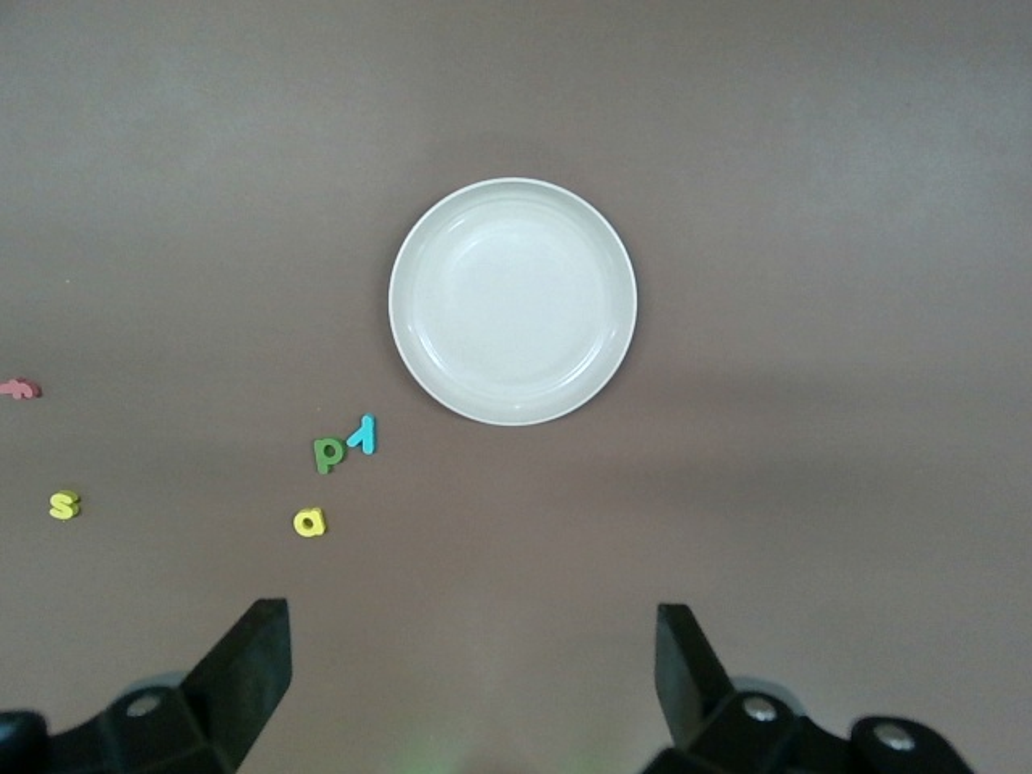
how wide the plate is? Answer: 0.198 metres
